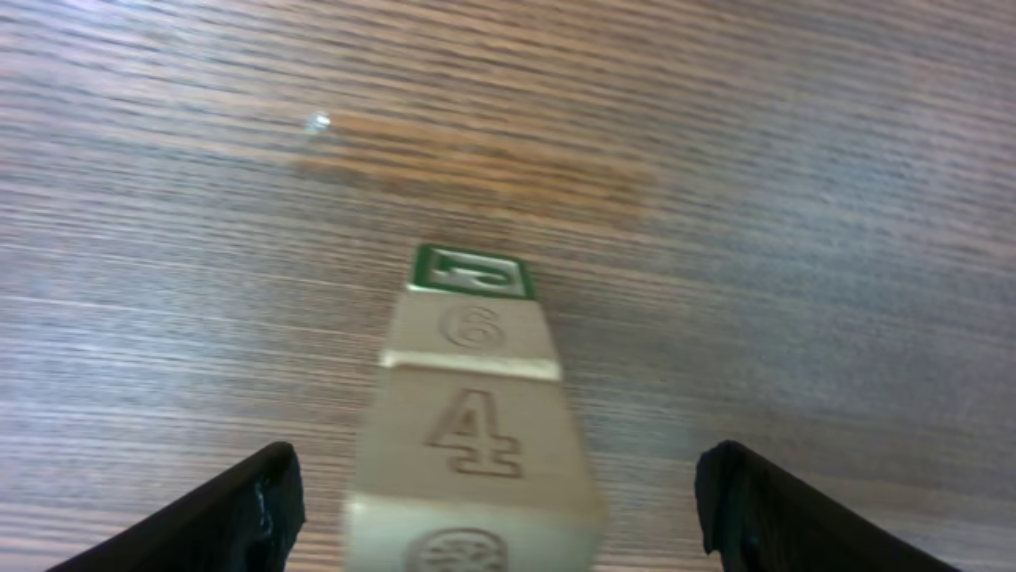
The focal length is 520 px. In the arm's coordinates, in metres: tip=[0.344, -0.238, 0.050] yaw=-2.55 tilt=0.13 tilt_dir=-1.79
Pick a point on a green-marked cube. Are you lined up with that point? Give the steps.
Green-marked cube: at (461, 270)
Where the gripper would land: (488, 328)
Offset right in the image ≈ -0.008 m
Offset up in the image ≈ 0.024 m
Image right, in the arm's axes = (cos(yaw), sin(yaw)) = (cos(-2.55), sin(-2.55)) = (-0.830, -0.558)
Image up, in the arm's axes = (-sin(yaw), cos(yaw)) = (0.558, -0.830)
Move = offset right × image right + offset up × image up = -0.008 × (-0.830, -0.558) + 0.024 × (0.558, -0.830) = (0.020, -0.015) m
New position = tip + move = (0.344, -0.238) + (0.020, -0.015) = (0.364, -0.253) m
Length of the move = √(0.020² + (-0.015)²) = 0.025 m
Lined up (within 0.02 m)? 0.025 ≥ 0.02, so no
